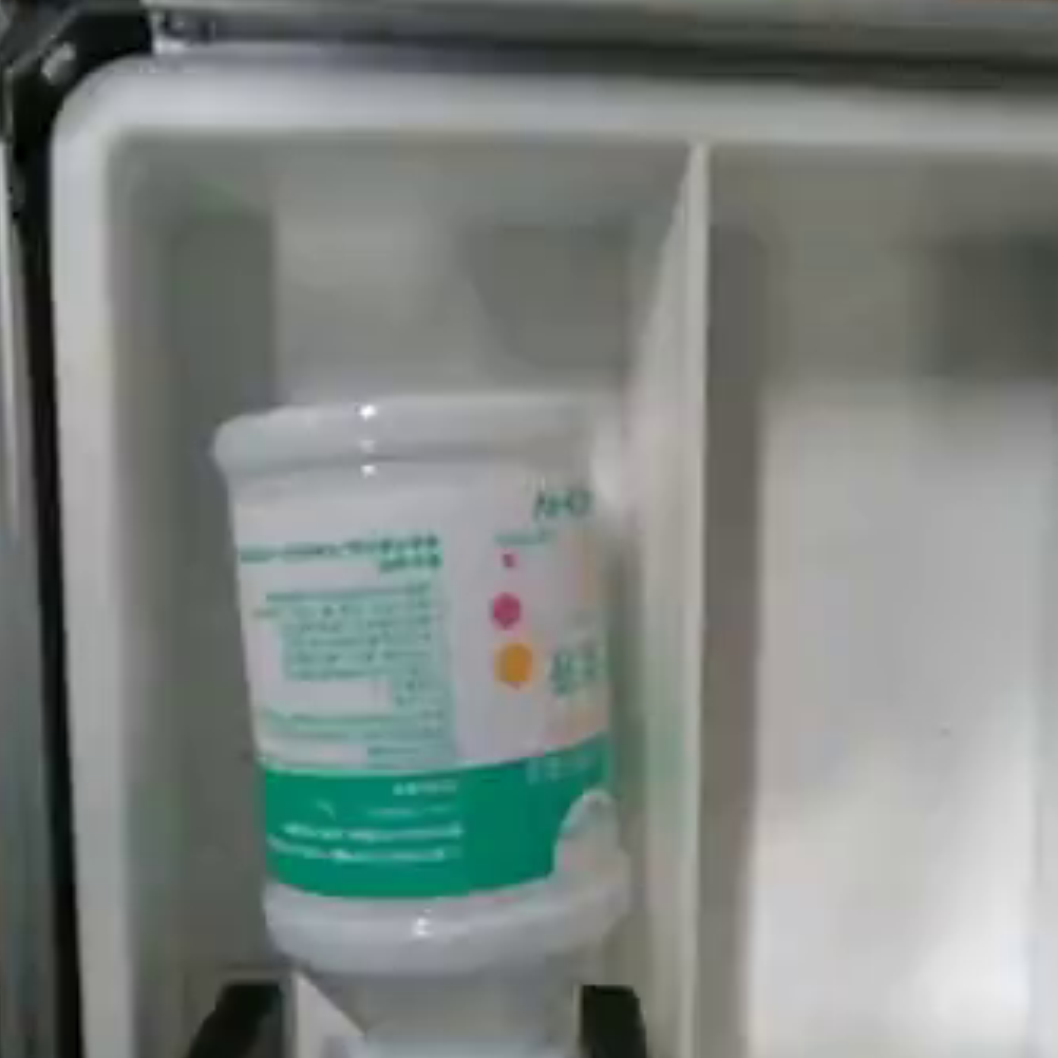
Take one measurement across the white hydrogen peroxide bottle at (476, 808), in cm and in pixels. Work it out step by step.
Real span ~ 3.9 cm
Opposite edges: (267, 831), (610, 794)
Span in the image = sqrt((610 - 267)**2 + (831 - 794)**2) = 345 px
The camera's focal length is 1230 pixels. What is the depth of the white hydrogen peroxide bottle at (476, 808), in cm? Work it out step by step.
Distance from the camera = focal length * real span / span in the image = 1230 * 3.9 / 345 = 13.9 cm
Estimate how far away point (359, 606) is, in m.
0.131
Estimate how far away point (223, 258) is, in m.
0.158
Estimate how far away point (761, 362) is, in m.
0.173
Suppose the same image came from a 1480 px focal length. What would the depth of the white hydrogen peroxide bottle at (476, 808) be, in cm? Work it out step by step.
Distance from the camera = focal length * real span / span in the image = 1480 * 3.9 / 345 = 16.7 cm
